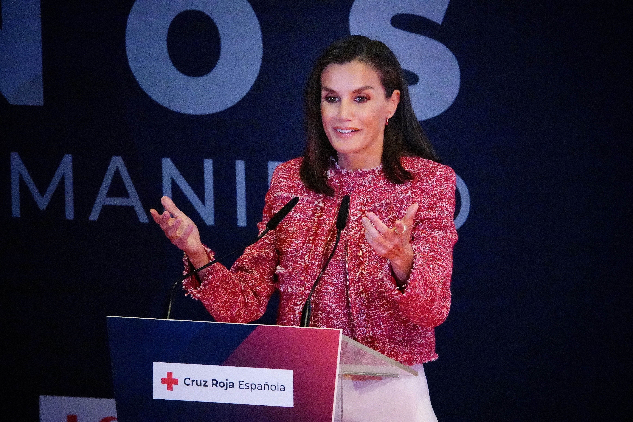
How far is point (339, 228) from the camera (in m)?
6.85
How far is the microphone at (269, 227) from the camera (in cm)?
688.2
